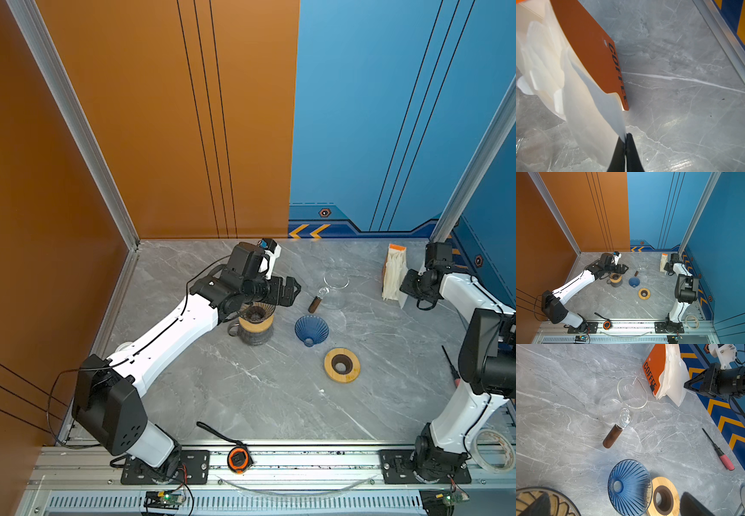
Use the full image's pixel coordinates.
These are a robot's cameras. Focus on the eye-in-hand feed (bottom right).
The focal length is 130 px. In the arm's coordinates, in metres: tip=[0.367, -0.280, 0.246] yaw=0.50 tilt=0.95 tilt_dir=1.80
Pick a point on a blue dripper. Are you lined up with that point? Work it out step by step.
Blue dripper: at (628, 488)
Where the gripper would land if lowered vertically: (576, 494)
Error right in the picture ≈ 0.114 m
Error up in the picture ≈ 0.010 m
Picture right, in the arm's axes = (cos(yaw), sin(yaw)) = (cos(0.50), sin(0.50)) = (0.878, 0.479)
Picture up, in the arm's axes = (-sin(yaw), cos(yaw)) = (-0.479, 0.878)
Move = error right · picture right + error up · picture up = 0.114 · (0.878, 0.479) + 0.010 · (-0.479, 0.878) = (0.095, 0.063) m
Target = tip + move = (0.367, -0.280) + (0.095, 0.063) = (0.462, -0.217) m
Length of the move = √(0.095² + 0.063²) = 0.114 m
Lined up (within 0.02 m)? 0.114 ≥ 0.02, so no
